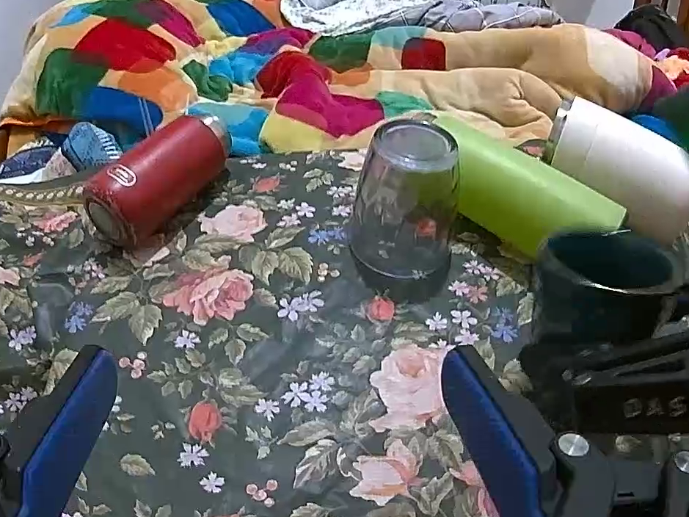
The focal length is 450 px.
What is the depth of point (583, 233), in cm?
17.7
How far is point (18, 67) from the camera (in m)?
1.600
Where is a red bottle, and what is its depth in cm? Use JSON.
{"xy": [153, 178], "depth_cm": 30.7}
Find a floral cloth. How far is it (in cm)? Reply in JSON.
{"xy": [205, 344], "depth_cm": 25.8}
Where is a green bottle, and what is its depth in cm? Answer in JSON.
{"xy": [527, 186], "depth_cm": 26.4}
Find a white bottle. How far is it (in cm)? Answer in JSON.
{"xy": [627, 163], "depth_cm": 26.2}
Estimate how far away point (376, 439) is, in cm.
20.7
